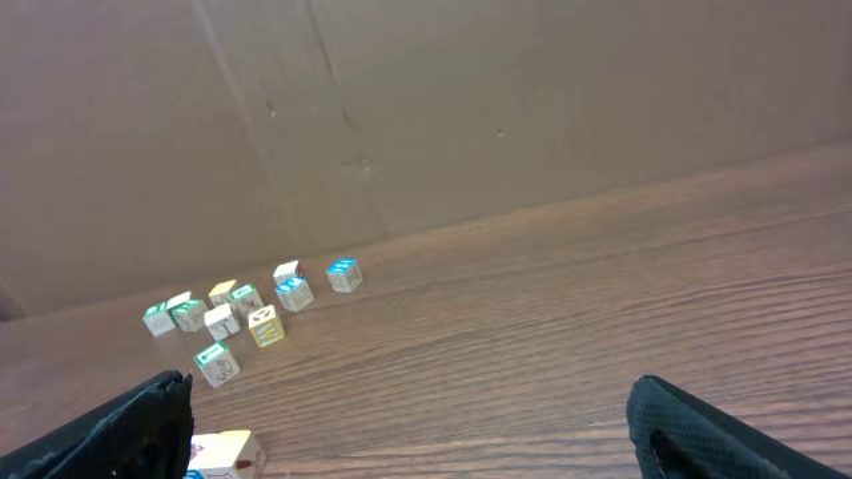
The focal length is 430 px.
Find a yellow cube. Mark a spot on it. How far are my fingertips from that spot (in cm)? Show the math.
Where the fingertips would meet: pixel (421, 396), depth ≈ 9.5 cm
Yellow cube: pixel (264, 323), depth ≈ 47.3 cm
Ahead = object depth − fingertip depth = 47.3 − 9.5 = 37.8 cm
Right of the fingertips ≈ -17.3 cm
Down from the fingertips ≈ 6.0 cm
Total distance = √(ahead² + right² + down²) = √(37.8² + (-17.3)² + 6.0²) = 42.0 cm
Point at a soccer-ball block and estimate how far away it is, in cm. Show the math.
Pixel: (214, 359)
Opposite edges: (207, 349), (227, 379)
Apparent size = √((227 − 207)² + (379 − 349)²) = 36 px
Actual size ≈ 3.7 cm
Depth = focal length × actual size / apparent size = 430 × 3.7 / 36 = 44.2 cm
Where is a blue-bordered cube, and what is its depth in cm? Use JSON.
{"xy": [294, 292], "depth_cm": 52.5}
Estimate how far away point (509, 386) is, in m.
0.335
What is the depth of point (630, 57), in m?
0.519
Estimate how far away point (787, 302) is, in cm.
33.1
